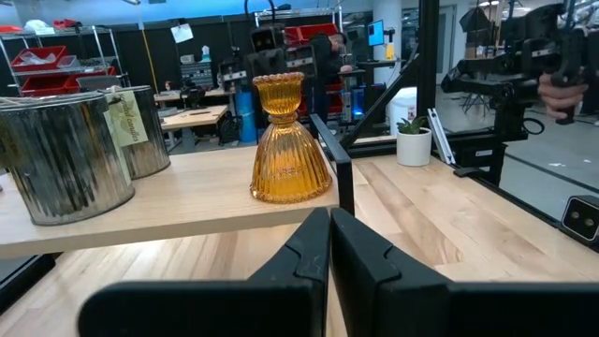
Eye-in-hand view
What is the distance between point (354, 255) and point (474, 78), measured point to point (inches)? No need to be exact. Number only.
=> 40
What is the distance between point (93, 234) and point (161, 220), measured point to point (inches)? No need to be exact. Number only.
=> 2
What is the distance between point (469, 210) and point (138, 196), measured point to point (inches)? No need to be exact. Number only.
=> 19
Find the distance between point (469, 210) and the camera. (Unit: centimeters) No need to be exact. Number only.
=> 49
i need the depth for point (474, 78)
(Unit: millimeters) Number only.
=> 898
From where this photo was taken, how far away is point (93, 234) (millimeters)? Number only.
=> 212
